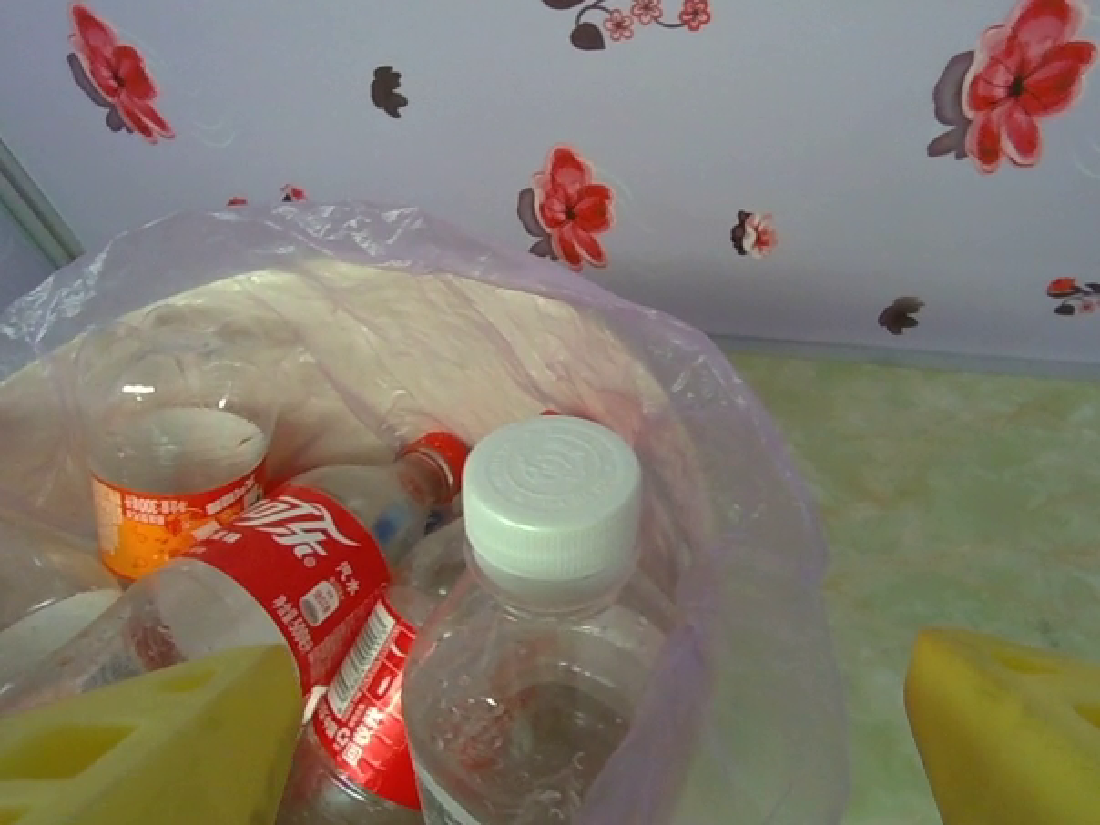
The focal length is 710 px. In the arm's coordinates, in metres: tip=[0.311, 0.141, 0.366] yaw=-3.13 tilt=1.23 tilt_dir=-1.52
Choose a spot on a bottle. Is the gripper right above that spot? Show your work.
Bottle: pixel (529, 667)
Spot straight below the gripper: (636, 791)
Error right in the image: about -0.019 m
Error up in the image: about 0.020 m
Image right, in the arm's axes = (cos(yaw), sin(yaw)) = (cos(-3.13), sin(-3.13)) = (-1.000, -0.012)
Image up, in the arm's axes = (-sin(yaw), cos(yaw)) = (0.012, -1.000)
Move = error right * image right + error up * image up = -0.019 * (-1.000, -0.012) + 0.020 * (0.012, -1.000) = (0.019, -0.020) m
Target = tip + move = (0.311, 0.141) + (0.019, -0.020) = (0.330, 0.121) m
Distance to move = sqrt(0.019^2 + (-0.020)^2) = 0.028 m
Lined up (within 0.02 m)? 0.028 >= 0.02, so no
